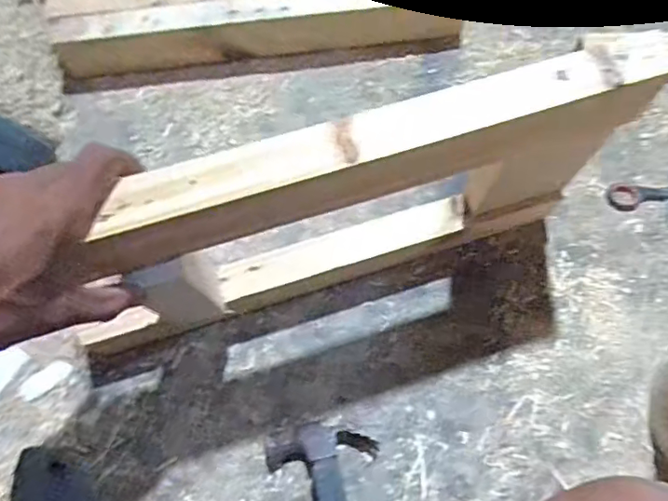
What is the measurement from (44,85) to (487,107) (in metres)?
0.560

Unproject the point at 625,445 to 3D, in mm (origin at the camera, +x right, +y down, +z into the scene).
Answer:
(275, 184, 498)

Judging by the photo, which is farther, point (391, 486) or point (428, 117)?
point (391, 486)

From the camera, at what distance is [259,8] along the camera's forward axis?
623 mm

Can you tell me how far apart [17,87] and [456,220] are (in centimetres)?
56.3

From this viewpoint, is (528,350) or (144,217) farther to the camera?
(528,350)

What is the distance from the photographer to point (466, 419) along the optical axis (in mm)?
516

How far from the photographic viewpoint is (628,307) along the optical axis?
544mm

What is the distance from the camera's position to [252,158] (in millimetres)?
339

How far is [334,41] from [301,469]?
1.647ft

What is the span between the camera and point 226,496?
503 mm

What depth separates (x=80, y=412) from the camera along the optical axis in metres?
0.536

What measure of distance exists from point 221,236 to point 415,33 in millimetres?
453

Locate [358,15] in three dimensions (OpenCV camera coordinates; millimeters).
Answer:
(30, -293, 671)

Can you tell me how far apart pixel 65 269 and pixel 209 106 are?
397mm

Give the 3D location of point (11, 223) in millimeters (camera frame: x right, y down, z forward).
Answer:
(-167, -14, 289)

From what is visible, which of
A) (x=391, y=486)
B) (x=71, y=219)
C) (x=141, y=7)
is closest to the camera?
(x=71, y=219)

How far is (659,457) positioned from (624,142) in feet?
1.129

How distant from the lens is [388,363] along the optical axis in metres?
0.540

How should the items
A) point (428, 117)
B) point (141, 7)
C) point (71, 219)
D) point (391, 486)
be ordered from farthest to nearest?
point (141, 7)
point (391, 486)
point (428, 117)
point (71, 219)

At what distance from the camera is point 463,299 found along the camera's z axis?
558 mm

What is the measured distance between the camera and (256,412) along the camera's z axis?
0.529 metres

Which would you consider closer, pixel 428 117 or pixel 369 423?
pixel 428 117
